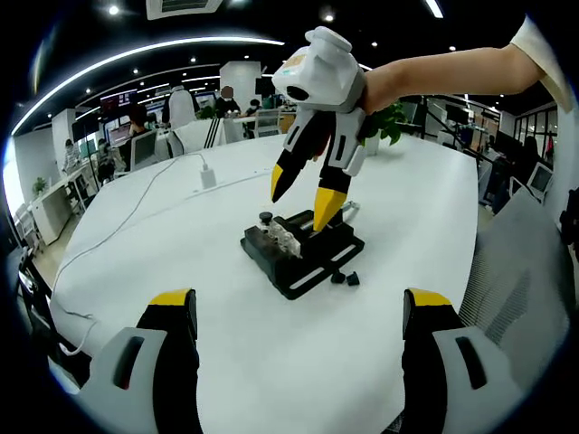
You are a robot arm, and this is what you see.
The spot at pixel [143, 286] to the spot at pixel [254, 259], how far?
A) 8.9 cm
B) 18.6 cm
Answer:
B)
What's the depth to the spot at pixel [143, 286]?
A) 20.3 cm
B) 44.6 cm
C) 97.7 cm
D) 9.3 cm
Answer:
A)
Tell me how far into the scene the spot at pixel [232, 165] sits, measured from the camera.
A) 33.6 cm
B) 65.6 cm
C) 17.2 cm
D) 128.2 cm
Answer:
B)
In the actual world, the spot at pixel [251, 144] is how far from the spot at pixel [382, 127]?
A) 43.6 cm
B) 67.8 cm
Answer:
B)
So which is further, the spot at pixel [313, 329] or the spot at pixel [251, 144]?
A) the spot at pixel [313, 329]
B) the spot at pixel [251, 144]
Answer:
B)
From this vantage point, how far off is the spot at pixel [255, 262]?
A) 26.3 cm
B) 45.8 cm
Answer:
A)
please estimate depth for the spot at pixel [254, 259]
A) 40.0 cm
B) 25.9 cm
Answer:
B)
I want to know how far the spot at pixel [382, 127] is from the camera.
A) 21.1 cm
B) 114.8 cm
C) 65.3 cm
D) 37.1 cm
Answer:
C)
